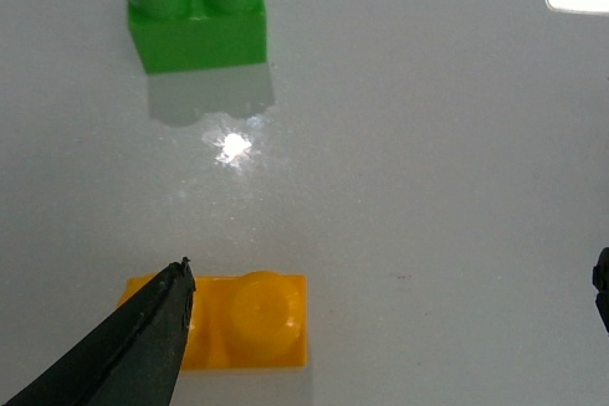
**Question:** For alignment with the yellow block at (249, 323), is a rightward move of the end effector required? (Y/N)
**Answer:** N.

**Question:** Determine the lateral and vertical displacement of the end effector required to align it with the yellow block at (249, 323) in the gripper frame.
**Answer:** Left: 0.037 m; down: 0.059 m.

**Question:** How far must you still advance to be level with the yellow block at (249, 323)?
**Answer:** 0.033 m.

